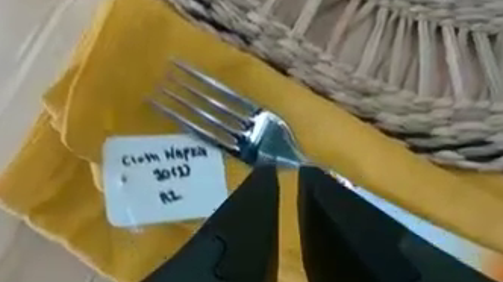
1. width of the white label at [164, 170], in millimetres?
It's about 47 millimetres across.
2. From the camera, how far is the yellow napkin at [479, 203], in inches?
7.9 inches or so.
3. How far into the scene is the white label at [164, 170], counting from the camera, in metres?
About 0.195 metres from the camera.
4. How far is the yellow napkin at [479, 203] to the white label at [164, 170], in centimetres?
Somewhere around 12.9 centimetres.
